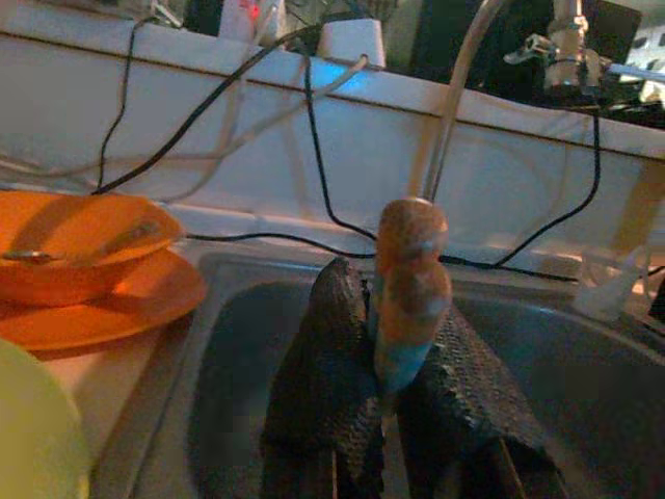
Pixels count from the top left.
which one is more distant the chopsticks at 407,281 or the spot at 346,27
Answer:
The spot at 346,27
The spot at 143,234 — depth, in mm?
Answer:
372 mm
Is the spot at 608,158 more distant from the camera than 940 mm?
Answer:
No
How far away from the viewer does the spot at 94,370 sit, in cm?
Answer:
26.3 cm
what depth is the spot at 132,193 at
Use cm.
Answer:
50.8 cm
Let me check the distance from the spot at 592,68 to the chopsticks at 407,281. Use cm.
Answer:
34.5 cm
